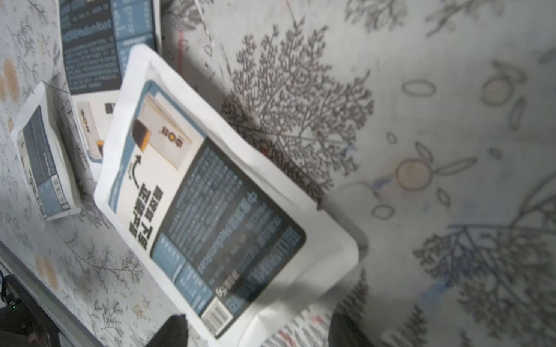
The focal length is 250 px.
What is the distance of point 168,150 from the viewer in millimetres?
110

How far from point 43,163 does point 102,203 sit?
3.88 inches

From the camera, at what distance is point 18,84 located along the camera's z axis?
0.229 meters

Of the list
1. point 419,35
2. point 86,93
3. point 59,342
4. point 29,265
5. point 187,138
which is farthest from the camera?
point 29,265

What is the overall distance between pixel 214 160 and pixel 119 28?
0.277 ft

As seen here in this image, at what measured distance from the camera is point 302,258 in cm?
9.1

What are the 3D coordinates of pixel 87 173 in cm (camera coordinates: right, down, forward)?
(-15.0, 0.0, 18.6)

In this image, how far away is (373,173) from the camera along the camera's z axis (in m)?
0.083

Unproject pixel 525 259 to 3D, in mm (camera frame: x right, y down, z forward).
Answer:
(63, 21, 69)

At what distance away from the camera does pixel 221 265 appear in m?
0.107

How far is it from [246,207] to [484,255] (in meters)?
0.072

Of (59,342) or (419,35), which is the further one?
(59,342)

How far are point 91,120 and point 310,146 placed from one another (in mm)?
137

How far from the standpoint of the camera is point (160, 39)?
11.2 cm

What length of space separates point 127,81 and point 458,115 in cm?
13.1

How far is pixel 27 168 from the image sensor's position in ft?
0.713

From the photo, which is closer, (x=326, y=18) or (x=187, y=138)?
(x=326, y=18)

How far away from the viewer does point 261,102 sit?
0.099 metres

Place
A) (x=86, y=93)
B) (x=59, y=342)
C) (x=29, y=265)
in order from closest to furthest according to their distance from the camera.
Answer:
(x=86, y=93), (x=59, y=342), (x=29, y=265)

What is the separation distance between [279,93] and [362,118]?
0.031 metres

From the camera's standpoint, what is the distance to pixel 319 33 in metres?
0.085

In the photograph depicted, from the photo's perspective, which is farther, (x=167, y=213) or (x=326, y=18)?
(x=167, y=213)

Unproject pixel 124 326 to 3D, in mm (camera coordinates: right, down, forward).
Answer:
(-129, 120, 196)
